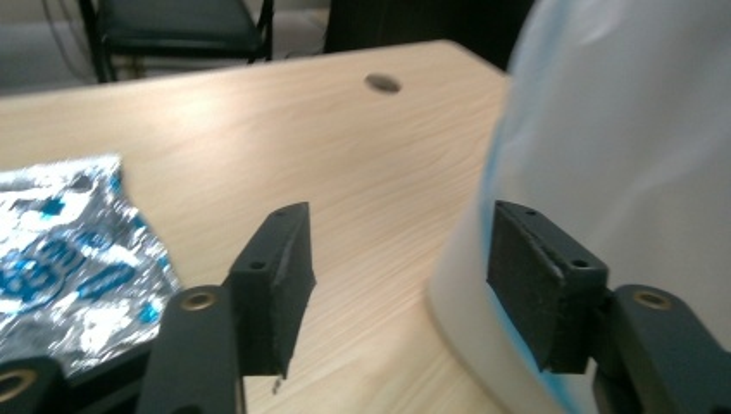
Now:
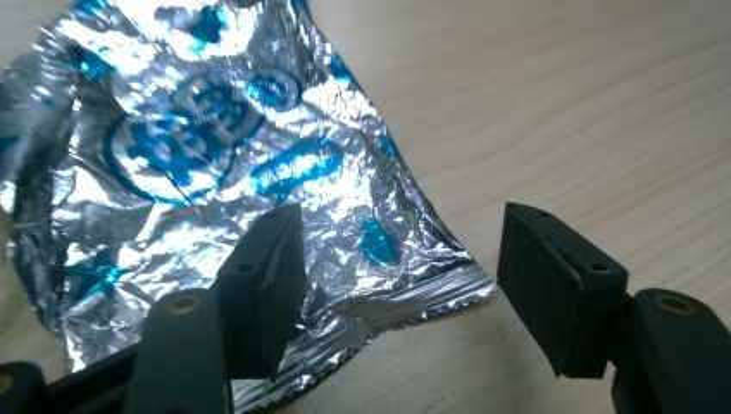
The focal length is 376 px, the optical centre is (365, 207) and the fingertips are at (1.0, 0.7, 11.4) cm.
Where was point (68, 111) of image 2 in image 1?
out of view
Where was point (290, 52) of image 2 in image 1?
[108, 216]
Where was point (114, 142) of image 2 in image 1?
out of view
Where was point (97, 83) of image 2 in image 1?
out of view
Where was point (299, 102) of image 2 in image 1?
[111, 245]
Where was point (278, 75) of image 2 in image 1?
[99, 231]
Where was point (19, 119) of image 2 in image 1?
out of view
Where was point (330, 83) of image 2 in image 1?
[133, 231]
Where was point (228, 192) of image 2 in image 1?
[58, 303]
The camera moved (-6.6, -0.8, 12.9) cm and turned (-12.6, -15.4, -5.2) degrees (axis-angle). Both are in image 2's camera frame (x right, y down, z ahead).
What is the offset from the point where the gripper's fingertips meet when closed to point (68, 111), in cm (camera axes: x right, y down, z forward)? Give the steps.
Same point in image 1: out of view, so can't triangulate
Depth by eye ≈ 12.5 cm
Right of the camera = (x − centre x) × depth / focal length = (68 − 365) × 12.5 / 376 = -9.9 cm
Down from the camera = (y − centre y) × depth / focal length = (111 − 207) × 12.5 / 376 = -3.2 cm
Offset = (right, down, depth) − fingertips = (-9.9, -3.2, 12.5) − (1.0, 0.7, 11.4) = (-10.9, -3.9, 1.1) cm
Between the fingers? no
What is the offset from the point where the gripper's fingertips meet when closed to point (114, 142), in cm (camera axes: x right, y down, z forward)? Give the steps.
Same point in image 1: out of view, so can't triangulate
Depth by eye ≈ 12.3 cm
Right of the camera = (x − centre x) × depth / focal length = (114 − 365) × 12.3 / 376 = -8.2 cm
Down from the camera = (y − centre y) × depth / focal length = (142 − 207) × 12.3 / 376 = -2.1 cm
Offset = (right, down, depth) − fingertips = (-8.2, -2.1, 12.3) − (1.0, 0.7, 11.4) = (-9.2, -2.8, 0.9) cm
Between the fingers? no
